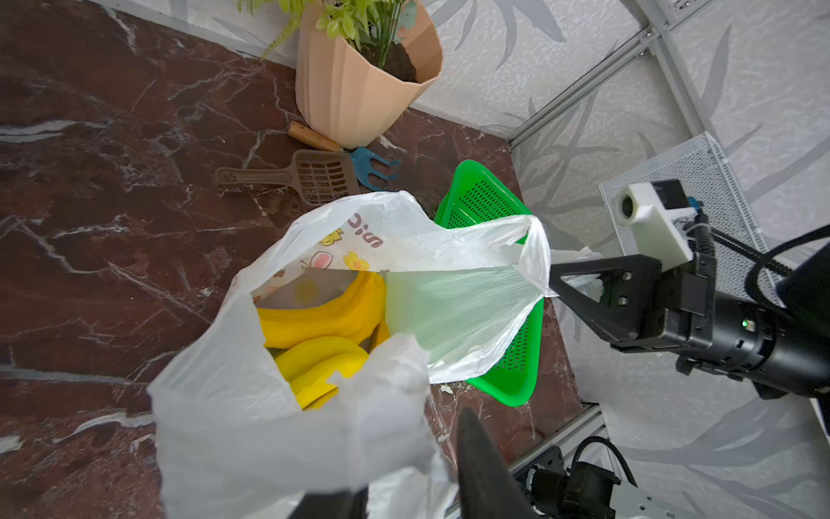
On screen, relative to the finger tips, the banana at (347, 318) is higher.
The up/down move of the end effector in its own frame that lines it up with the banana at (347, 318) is 151 mm down.
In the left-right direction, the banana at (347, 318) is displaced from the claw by 86 mm to the left.
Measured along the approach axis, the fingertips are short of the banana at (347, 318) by 247 mm.
